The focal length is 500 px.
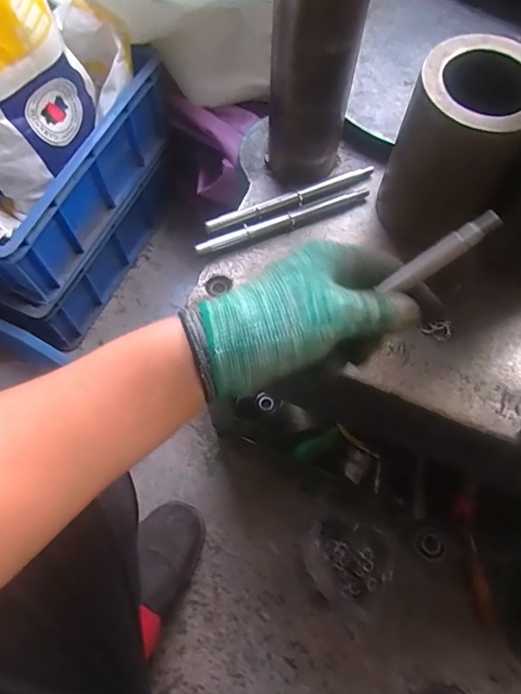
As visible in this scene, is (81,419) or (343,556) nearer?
(81,419)

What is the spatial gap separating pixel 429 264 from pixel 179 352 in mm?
157

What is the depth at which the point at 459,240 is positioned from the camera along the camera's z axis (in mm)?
291

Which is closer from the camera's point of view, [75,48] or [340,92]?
[340,92]

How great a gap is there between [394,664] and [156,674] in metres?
0.34

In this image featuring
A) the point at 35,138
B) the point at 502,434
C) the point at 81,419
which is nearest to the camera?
the point at 81,419

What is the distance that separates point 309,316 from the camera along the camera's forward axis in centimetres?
27.3

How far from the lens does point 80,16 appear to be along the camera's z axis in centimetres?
71.6

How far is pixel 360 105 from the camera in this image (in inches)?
18.49

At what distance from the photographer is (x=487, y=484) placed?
702mm

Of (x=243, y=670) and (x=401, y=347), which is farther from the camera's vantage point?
(x=243, y=670)

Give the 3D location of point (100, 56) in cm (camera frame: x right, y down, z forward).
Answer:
(-23.5, -42.6, 72.8)

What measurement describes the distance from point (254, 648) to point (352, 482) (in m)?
0.27

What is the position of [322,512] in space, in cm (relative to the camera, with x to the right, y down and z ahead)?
(9.6, 25.6, 76.7)

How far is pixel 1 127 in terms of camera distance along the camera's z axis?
636 millimetres

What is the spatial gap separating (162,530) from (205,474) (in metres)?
0.11

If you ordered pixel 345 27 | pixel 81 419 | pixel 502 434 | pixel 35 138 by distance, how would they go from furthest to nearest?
1. pixel 35 138
2. pixel 502 434
3. pixel 345 27
4. pixel 81 419

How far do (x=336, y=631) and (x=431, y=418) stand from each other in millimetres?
339

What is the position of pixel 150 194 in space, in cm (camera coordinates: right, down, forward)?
(-19.2, -26.7, 87.0)

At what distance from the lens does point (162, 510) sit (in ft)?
2.46

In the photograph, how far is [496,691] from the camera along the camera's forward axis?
70.0 cm

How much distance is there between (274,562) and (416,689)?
25.4 cm

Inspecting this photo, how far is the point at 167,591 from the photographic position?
0.68 m
